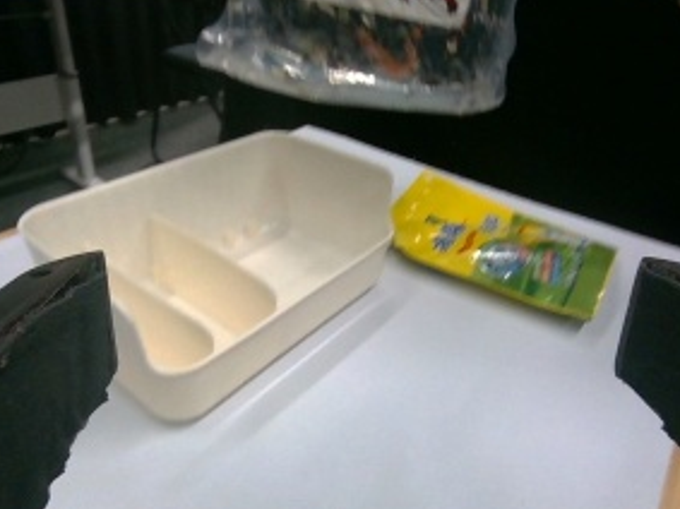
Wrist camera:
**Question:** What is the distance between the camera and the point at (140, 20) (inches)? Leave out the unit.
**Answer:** 87.6

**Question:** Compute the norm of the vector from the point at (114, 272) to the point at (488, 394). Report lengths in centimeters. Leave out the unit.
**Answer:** 24.9

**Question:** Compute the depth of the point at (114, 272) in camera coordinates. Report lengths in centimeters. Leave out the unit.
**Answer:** 31.2

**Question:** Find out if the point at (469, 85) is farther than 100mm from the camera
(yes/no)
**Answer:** yes

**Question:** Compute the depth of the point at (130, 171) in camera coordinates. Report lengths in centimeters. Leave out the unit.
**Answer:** 206.0

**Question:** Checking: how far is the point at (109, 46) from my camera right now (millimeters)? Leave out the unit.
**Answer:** 2170

